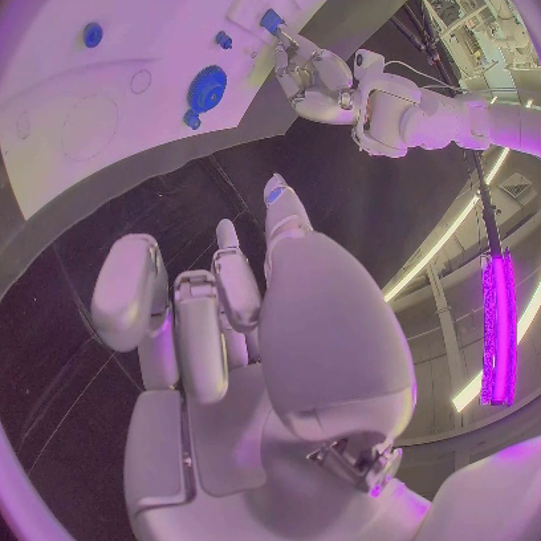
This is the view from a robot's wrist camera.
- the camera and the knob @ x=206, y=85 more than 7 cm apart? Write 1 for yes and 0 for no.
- 1
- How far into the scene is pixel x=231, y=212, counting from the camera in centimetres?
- 89.0 cm
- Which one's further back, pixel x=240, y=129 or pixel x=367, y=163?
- pixel x=367, y=163
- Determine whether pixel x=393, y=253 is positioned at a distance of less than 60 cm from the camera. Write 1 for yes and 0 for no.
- 0
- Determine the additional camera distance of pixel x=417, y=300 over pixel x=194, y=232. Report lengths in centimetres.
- 149.7 cm
